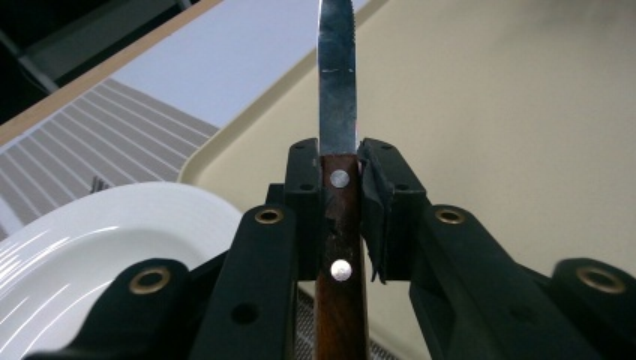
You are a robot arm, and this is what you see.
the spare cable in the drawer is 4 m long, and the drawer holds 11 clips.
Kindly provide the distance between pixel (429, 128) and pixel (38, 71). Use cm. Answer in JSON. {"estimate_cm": 169.5}
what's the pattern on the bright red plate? the plate is white and looks plain
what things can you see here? a knife, a white plate, a beige tray, a striped grey surface and black gripper fingers
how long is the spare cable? 4 m
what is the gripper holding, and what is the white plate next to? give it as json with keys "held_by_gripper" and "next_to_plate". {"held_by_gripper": "knife", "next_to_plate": "beige tray"}
